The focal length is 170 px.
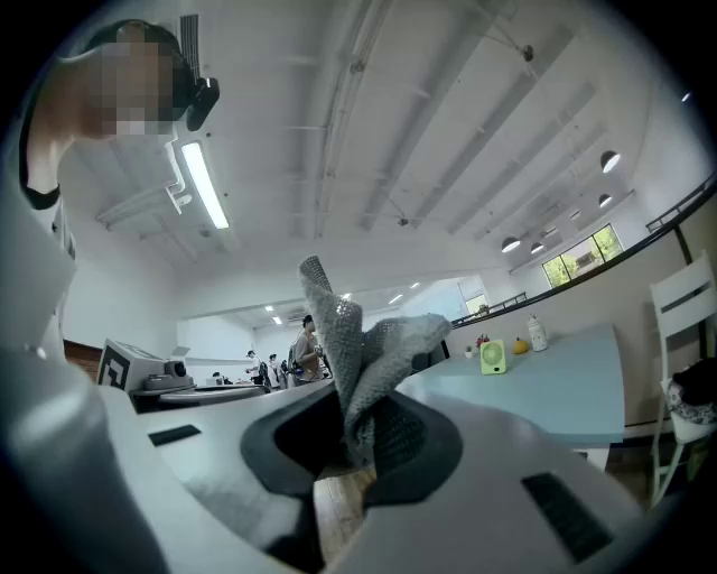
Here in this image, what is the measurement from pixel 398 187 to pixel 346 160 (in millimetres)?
1257

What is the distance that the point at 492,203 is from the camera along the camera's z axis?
3.532 m

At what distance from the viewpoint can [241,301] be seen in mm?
2621

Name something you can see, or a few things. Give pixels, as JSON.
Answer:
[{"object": "grey cloth", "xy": [355, 360]}]

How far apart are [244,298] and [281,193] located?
187.0cm

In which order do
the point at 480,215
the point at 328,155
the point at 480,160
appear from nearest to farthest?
the point at 328,155, the point at 480,160, the point at 480,215

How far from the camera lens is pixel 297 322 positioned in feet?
21.219

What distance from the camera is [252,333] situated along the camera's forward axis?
5853mm

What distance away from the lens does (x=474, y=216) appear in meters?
3.983

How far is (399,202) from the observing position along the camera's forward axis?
336.0cm

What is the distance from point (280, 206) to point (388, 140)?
1971 millimetres

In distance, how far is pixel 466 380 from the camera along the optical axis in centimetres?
69.2

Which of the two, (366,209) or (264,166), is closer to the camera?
(264,166)

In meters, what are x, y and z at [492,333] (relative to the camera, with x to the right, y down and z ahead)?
(0.954, 0.295, 1.004)

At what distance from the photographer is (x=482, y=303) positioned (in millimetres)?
5042

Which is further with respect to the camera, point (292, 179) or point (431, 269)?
point (431, 269)

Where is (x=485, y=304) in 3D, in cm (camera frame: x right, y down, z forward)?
(429.6, 41.3, 492.6)

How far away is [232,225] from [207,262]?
1.061 metres
